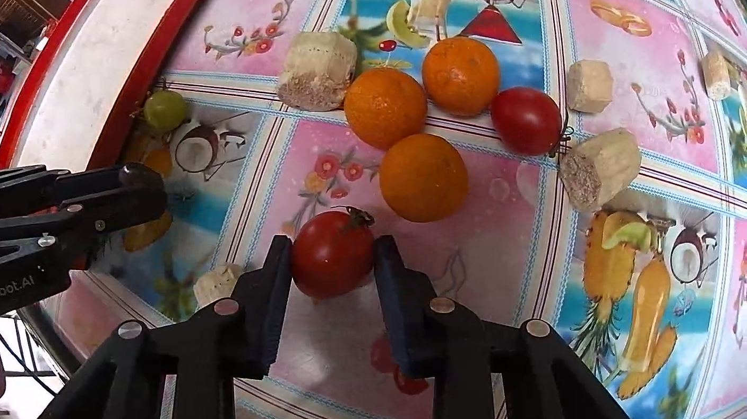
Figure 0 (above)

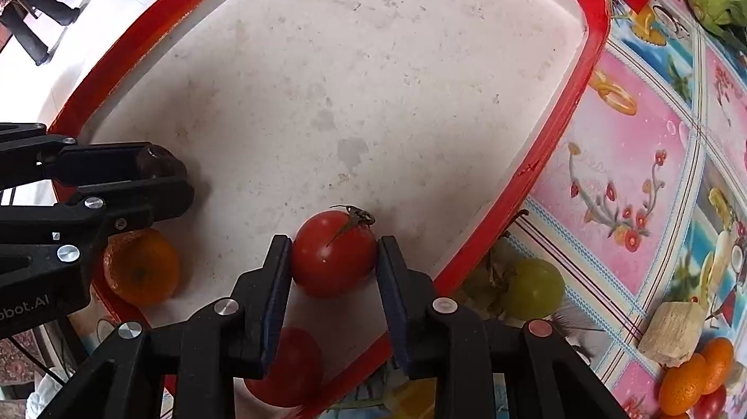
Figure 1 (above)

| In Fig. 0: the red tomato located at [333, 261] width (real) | 2.8 cm |
